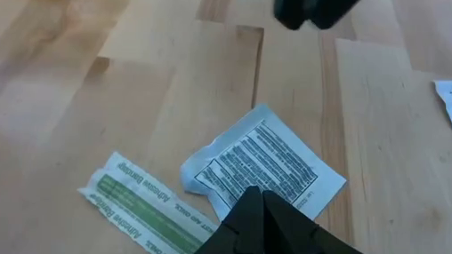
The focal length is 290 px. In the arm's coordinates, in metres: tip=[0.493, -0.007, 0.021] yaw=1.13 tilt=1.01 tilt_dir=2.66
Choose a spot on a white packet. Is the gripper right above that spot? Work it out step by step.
White packet: at (262, 167)
Spot straight below the gripper: (263, 205)
Offset right in the image ≈ 0.000 m
Offset up in the image ≈ 0.017 m
Image right, in the arm's axes = (cos(yaw), sin(yaw)) = (cos(1.13), sin(1.13)) = (0.427, 0.904)
Image up, in the arm's axes = (-sin(yaw), cos(yaw)) = (-0.904, 0.427)
Move = offset right × image right + offset up × image up = 0.000 × (0.427, 0.904) + 0.017 × (-0.904, 0.427) = (-0.015, 0.007) m
New position = tip + move = (0.493, -0.007) + (-0.015, 0.007) = (0.478, 0.000) m
Distance to move = √((-0.015)² + 0.007²) = 0.017 m
Lined up (within 0.02 m)? 0.017 < 0.02, so yes
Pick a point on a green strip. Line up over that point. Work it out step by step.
Green strip: at (143, 207)
Spot straight below the gripper: (263, 205)
Offset right in the image ≈ -0.045 m
Offset up in the image ≈ -0.003 m
Image right, in the arm's axes = (cos(yaw), sin(yaw)) = (cos(1.13), sin(1.13)) = (0.427, 0.904)
Image up, in the arm's axes = (-sin(yaw), cos(yaw)) = (-0.904, 0.427)
Move = offset right × image right + offset up × image up = -0.045 × (0.427, 0.904) + (-0.003) × (-0.904, 0.427) = (-0.017, -0.042) m
New position = tip + move = (0.493, -0.007) + (-0.017, -0.042) = (0.476, -0.049) m
Distance to move = √((-0.017)² + (-0.042)²) = 0.045 m
Lined up to begin with (within 0.02 m)? 0.045 ≥ 0.02, so no
